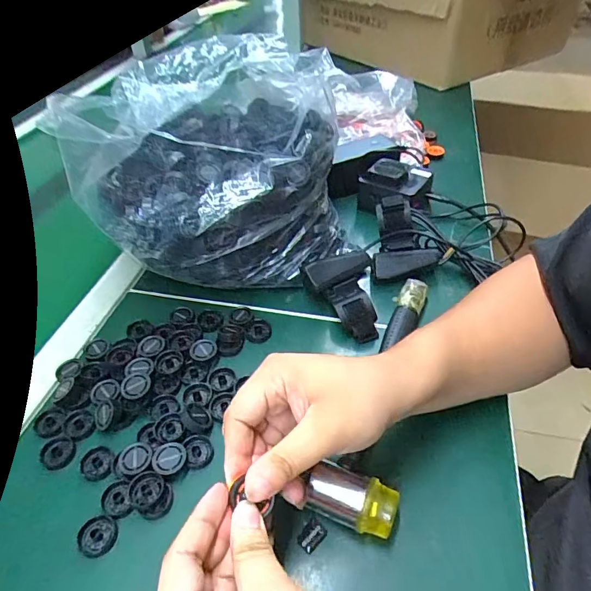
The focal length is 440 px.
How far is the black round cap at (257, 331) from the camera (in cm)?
43.3
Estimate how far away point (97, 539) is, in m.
0.30
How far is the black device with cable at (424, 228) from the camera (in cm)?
51.5
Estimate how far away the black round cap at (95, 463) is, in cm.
33.9
